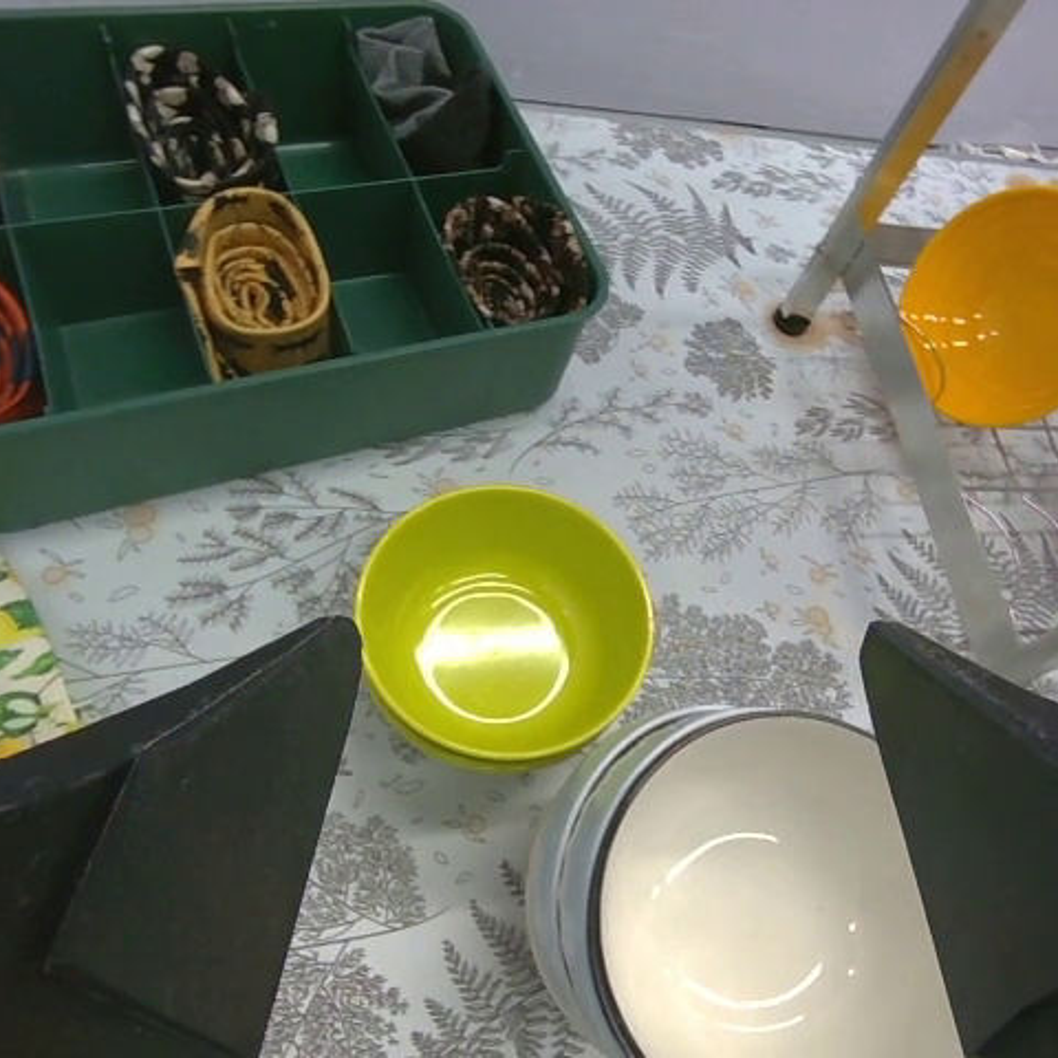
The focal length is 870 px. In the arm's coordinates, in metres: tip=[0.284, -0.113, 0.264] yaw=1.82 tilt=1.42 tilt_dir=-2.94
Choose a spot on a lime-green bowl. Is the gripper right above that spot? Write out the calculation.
Lime-green bowl: at (505, 607)
Going straight down, the gripper lands at: (454, 875)
Gap right in the image ≈ 0.007 m
Gap up in the image ≈ 0.101 m
Image right, in the arm's axes = (cos(yaw), sin(yaw)) = (cos(1.82), sin(1.82)) = (-0.247, 0.969)
Image up, in the arm's axes = (-sin(yaw), cos(yaw)) = (-0.969, -0.247)
Move = gap right * image right + gap up * image up = 0.007 * (-0.247, 0.969) + 0.101 * (-0.969, -0.247) = (-0.100, -0.018) m
Goal = tip + move = (0.284, -0.113) + (-0.100, -0.018) = (0.184, -0.131) m
Distance to move = sqrt((-0.100)^2 + (-0.018)^2) = 0.102 m
Lined up (within 0.02 m)? 0.102 >= 0.02, so no
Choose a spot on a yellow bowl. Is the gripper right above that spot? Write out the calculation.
Yellow bowl: at (1019, 296)
Going straight down, the gripper lands at: (454, 875)
Gap right in the image ≈ 0.261 m
Gap up in the image ≈ 0.288 m
Image right, in the arm's axes = (cos(yaw), sin(yaw)) = (cos(1.82), sin(1.82)) = (-0.247, 0.969)
Image up, in the arm's axes = (-sin(yaw), cos(yaw)) = (-0.969, -0.247)
Move = gap right * image right + gap up * image up = 0.261 * (-0.247, 0.969) + 0.288 * (-0.969, -0.247) = (-0.344, 0.182) m
Goal = tip + move = (0.284, -0.113) + (-0.344, 0.182) = (-0.060, 0.069) m
Distance to move = sqrt((-0.344)^2 + 0.182^2) = 0.389 m
Lined up (within 0.02 m)? 0.389 >= 0.02, so no
